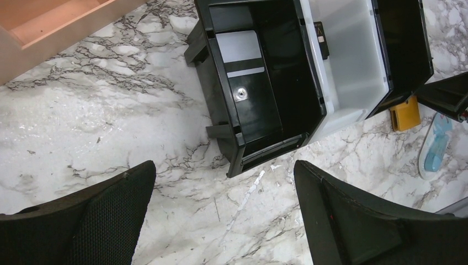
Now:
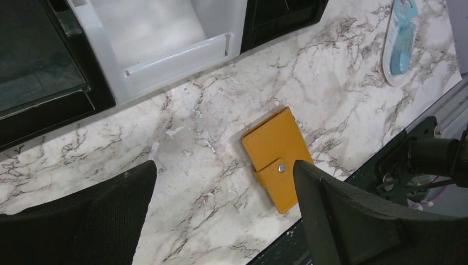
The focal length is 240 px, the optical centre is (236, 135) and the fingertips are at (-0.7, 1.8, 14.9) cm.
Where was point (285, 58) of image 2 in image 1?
[352, 136]
